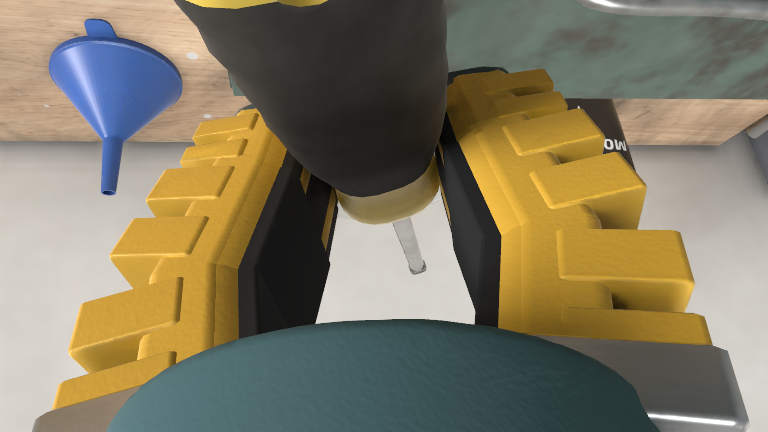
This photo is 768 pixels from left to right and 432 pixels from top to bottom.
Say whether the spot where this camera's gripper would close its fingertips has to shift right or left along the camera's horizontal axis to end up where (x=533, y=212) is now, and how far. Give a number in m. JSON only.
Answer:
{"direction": "right", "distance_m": 0.023}

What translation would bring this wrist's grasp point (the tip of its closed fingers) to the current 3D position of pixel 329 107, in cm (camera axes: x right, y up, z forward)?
(-0.6, 0.5, -4.8)

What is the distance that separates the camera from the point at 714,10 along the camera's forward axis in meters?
0.211

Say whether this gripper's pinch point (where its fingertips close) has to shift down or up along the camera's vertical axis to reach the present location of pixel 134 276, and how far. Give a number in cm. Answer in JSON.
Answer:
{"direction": "down", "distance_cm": 2.0}

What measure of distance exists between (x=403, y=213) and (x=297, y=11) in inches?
3.03

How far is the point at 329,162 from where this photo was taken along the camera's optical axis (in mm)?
87

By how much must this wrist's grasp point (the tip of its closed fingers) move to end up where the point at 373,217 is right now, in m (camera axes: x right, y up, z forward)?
(-0.002, -0.010, 0.007)

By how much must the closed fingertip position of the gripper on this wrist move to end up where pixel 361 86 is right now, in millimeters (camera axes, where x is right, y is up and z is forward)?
(-2, 7, -50)

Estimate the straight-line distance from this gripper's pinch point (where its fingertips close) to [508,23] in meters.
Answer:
0.161

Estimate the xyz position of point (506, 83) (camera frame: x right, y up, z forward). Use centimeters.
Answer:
(2.4, 2.6, 10.4)

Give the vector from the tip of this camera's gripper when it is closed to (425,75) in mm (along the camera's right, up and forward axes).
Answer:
(7, 10, -45)

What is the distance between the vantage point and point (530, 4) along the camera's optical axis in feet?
0.772

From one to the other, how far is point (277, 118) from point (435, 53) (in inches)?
0.93

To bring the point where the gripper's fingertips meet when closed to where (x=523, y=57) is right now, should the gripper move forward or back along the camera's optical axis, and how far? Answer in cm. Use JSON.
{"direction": "forward", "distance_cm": 15.2}

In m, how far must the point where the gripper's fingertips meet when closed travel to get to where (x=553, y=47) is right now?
0.186

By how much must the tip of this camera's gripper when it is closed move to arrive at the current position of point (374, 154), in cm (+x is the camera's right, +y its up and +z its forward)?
(-0.1, 0.0, -3.0)

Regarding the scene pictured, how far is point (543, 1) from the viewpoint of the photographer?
23.4 centimetres

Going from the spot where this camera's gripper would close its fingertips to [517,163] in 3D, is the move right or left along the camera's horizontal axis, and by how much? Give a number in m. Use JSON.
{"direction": "right", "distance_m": 0.023}

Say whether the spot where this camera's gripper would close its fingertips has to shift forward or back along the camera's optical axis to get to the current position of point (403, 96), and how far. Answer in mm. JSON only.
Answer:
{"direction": "back", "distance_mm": 44}
